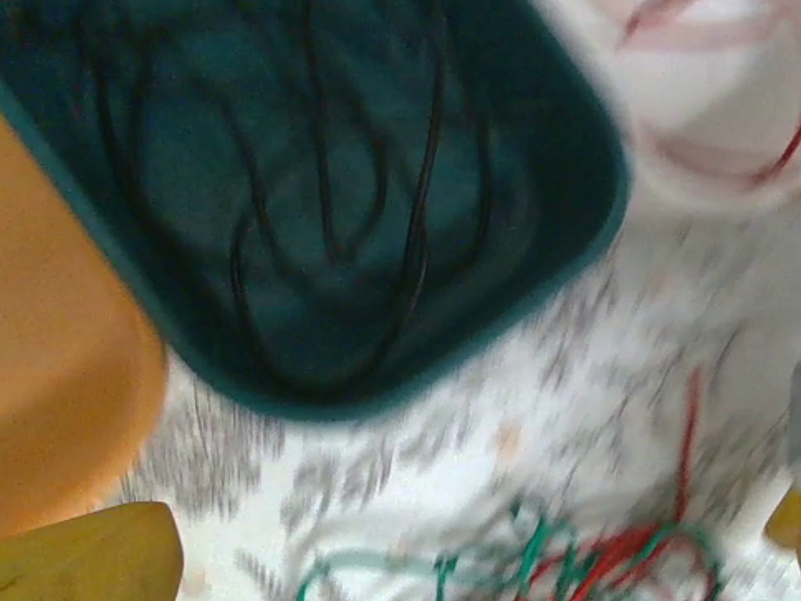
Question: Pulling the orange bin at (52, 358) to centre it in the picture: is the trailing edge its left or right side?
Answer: left

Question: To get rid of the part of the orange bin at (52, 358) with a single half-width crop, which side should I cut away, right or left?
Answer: left

